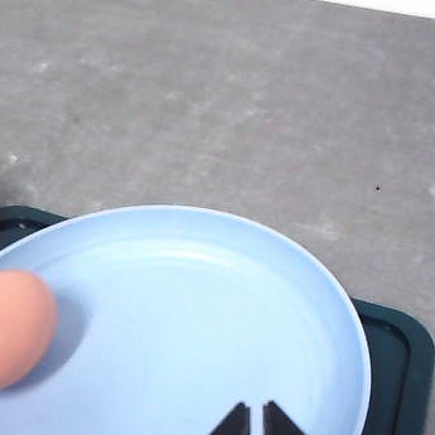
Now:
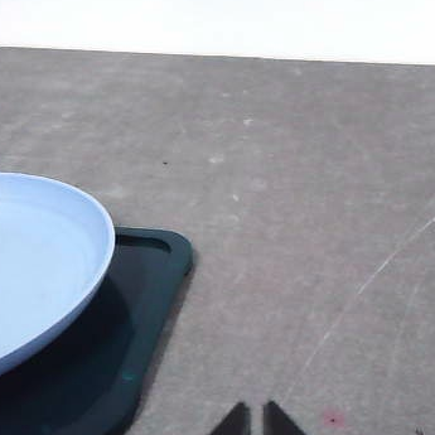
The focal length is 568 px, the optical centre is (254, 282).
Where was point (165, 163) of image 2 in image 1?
[378, 188]
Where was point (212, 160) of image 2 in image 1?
[433, 191]
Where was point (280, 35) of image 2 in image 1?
out of view
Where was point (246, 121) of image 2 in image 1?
out of view
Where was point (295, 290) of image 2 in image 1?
out of view
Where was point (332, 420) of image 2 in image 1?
out of view
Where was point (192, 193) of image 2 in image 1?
[415, 243]
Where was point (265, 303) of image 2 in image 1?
out of view
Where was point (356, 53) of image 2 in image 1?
out of view
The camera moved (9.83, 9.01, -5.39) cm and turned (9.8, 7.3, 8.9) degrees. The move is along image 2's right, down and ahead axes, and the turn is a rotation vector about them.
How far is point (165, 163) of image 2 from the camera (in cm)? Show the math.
In image 1: (378, 188)
Lens distortion: small
Without the rotation = (378, 188) rotated by (-9.8, -7.3, -8.9) degrees = (295, 275)
Shift in x = 295 - 165 = 130 px
Pixels from centre = 295 - 254 = 41 px
Depth = (focal length * move right - pixels from centre * move ahead) / shift = (568 * 9.83 - 41 * (-5.39)) / 130 = (5583.44 - (-220.99)) / 130 = 5804.43 / 130 = 44.6 cm
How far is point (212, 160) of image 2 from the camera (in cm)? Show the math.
In image 1: (433, 191)
Lens distortion: small
Without the rotation = (433, 191) rotated by (-9.8, -7.3, -8.9) degrees = (346, 270)
Shift in x = 346 - 212 = 134 px
Pixels from centre = 346 - 254 = 92 px
Depth = (focal length * move right - pixels from centre * move ahead) / shift = (568 * 9.83 - 92 * (-5.39)) / 134 = (5583.44 - (-495.88)) / 134 = 6079.32 / 134 = 45.4 cm
